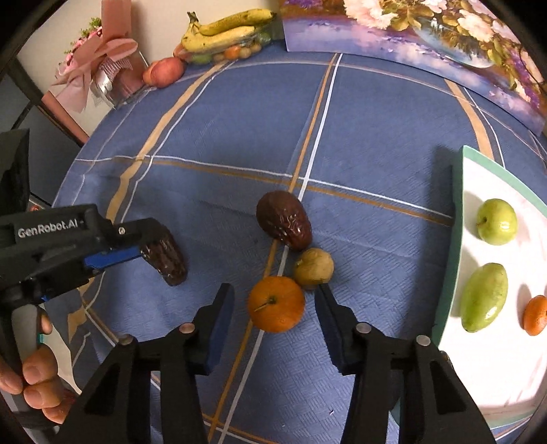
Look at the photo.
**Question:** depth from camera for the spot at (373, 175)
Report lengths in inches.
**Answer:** 6.1

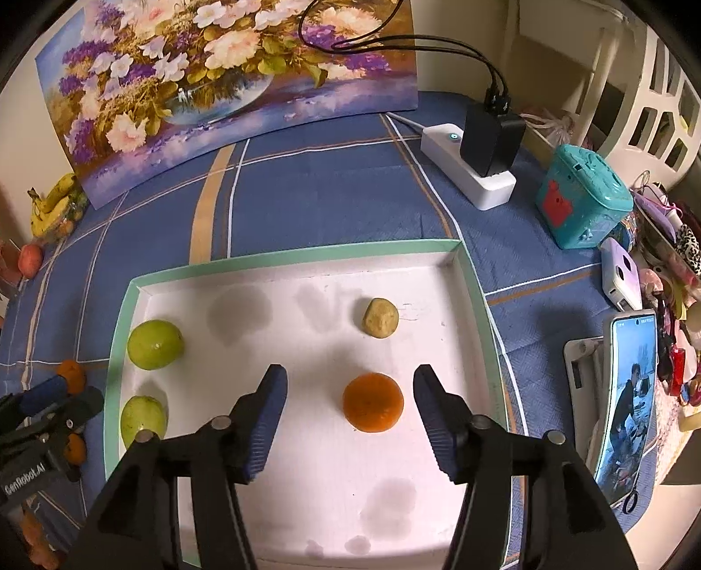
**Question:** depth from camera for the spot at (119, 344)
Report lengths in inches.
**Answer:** 6.6

